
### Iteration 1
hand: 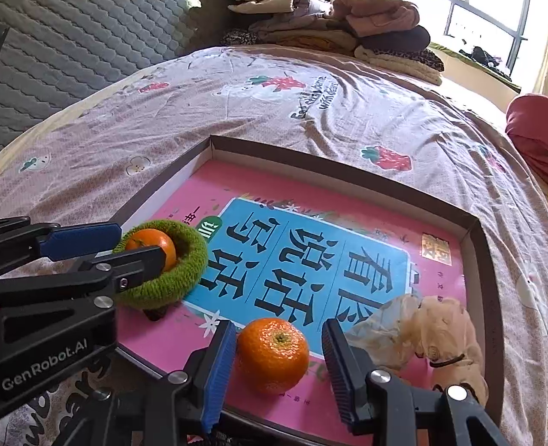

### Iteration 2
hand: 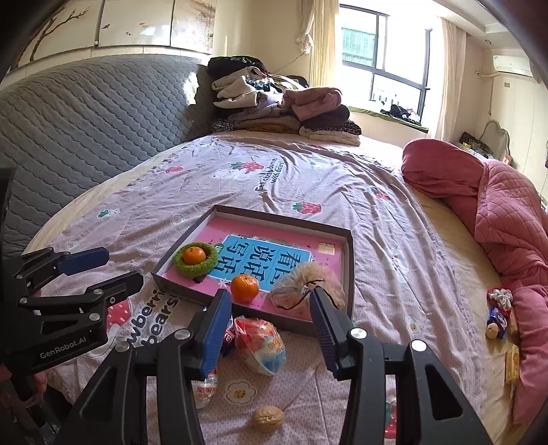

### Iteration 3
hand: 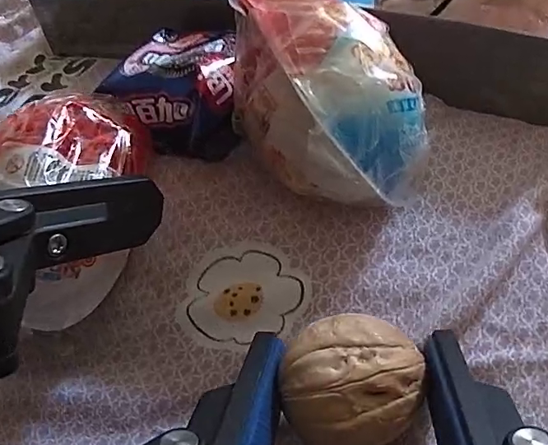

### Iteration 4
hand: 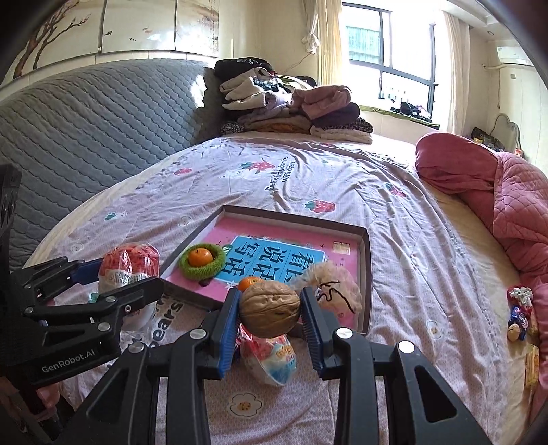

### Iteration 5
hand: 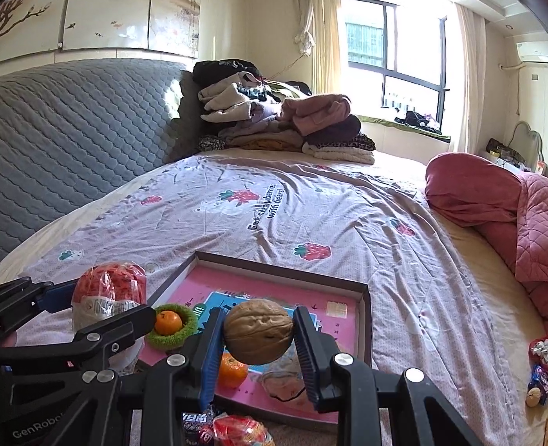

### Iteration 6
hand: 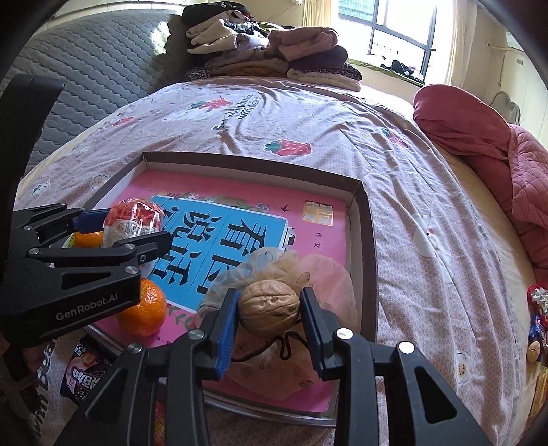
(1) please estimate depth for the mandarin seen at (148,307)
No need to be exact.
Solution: 4 inches
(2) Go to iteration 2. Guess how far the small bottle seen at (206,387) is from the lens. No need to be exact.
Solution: 7 inches
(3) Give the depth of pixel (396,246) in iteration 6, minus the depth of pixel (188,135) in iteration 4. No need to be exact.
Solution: -32 inches
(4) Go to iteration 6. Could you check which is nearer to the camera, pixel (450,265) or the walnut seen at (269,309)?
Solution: the walnut seen at (269,309)
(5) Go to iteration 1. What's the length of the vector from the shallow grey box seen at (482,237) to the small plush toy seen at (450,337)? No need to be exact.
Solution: 6 inches
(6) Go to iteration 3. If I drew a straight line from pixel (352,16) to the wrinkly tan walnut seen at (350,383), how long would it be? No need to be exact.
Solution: 4 inches
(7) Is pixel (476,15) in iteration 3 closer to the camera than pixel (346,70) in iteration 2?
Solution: yes
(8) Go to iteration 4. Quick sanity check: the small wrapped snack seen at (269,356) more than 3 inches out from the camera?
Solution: yes
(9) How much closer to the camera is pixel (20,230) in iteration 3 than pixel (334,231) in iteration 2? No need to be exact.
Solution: 13 inches
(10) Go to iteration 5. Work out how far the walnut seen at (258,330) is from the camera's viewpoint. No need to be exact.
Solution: 4 inches
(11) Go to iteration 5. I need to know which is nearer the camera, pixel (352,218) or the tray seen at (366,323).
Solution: the tray seen at (366,323)
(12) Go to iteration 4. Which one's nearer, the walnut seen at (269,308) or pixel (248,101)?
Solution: the walnut seen at (269,308)
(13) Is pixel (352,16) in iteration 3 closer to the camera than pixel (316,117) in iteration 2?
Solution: yes
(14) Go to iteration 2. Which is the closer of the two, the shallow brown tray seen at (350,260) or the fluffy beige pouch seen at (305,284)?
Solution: the fluffy beige pouch
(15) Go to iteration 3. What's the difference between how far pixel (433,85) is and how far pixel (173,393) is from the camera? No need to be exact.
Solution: 2 inches
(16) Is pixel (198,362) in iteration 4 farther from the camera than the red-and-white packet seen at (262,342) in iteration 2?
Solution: no
